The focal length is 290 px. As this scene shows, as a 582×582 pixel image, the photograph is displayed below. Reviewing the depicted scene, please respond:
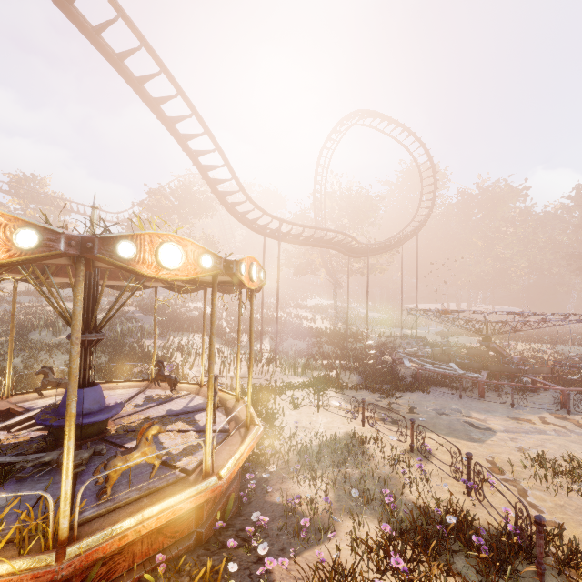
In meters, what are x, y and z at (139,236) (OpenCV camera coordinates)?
(-1.97, -0.70, 3.78)

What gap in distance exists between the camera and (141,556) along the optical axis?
4.15 metres

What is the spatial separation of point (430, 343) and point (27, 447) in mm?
28872

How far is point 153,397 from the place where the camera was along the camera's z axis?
8.89 meters

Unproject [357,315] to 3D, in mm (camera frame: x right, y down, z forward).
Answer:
(11492, 4143, 50031)

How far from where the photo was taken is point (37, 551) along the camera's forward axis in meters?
3.30

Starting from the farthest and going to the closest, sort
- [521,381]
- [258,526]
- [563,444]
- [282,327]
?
[282,327]
[521,381]
[563,444]
[258,526]

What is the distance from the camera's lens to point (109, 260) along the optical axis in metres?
3.52

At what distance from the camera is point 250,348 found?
22.2 ft

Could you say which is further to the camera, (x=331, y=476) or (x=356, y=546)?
(x=331, y=476)

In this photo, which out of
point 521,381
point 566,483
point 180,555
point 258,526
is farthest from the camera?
point 521,381

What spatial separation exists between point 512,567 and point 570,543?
4.46 feet

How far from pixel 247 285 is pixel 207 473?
129 inches

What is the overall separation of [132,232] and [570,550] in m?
8.50

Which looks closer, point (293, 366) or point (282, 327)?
point (293, 366)

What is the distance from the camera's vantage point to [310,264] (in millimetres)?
38719

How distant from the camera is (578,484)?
6.77 metres

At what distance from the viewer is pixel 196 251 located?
4387mm

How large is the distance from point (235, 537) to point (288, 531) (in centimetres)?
103

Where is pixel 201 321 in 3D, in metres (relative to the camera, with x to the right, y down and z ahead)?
(-9.28, 3.16, 30.16)

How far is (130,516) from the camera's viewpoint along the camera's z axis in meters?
3.77

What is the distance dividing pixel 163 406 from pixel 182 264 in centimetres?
586

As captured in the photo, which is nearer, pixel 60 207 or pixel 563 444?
pixel 563 444
